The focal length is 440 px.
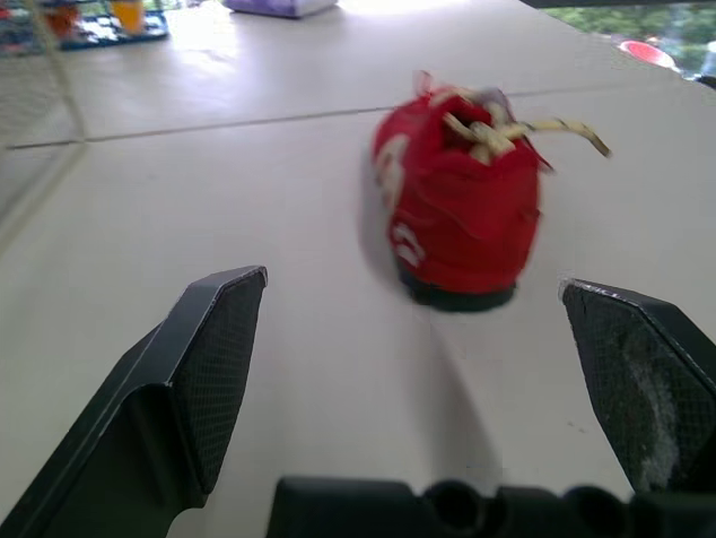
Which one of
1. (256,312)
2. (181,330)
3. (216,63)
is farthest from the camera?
(216,63)

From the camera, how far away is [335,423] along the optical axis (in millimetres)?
124

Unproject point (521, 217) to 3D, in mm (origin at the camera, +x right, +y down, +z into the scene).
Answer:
(54, -17, 145)

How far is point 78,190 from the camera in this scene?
0.762 feet

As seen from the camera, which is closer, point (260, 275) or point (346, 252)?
point (260, 275)

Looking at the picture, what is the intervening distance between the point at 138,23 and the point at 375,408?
22.04 inches

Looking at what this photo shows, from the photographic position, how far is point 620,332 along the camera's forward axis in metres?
0.08

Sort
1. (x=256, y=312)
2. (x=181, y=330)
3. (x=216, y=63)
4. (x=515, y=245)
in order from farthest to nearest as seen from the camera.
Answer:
(x=216, y=63), (x=515, y=245), (x=256, y=312), (x=181, y=330)

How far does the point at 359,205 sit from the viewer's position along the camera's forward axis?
8.21 inches

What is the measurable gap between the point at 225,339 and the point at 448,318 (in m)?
0.09

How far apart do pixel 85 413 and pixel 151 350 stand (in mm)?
11

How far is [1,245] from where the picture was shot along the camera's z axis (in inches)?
7.73

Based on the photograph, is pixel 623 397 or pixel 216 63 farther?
pixel 216 63

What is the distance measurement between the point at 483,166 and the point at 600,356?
7.3 centimetres

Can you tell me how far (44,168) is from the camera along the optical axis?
0.25 m

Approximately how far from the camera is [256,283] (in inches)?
3.88

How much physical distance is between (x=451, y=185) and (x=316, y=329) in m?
0.07

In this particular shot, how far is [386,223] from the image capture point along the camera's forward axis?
19.7 cm

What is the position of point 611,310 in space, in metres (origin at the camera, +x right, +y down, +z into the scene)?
(0.047, 0.008, 0.081)

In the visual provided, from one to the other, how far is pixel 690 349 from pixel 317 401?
0.307 ft

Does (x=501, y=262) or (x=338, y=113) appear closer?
(x=501, y=262)

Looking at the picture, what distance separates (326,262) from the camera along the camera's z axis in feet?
0.59

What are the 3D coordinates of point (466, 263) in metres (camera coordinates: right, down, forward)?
(0.037, -0.002, 0.149)
